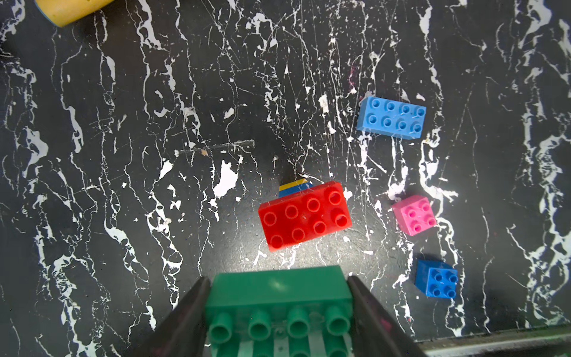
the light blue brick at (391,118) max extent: 68 mm
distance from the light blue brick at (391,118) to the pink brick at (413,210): 96 mm
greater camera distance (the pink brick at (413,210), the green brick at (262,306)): the pink brick
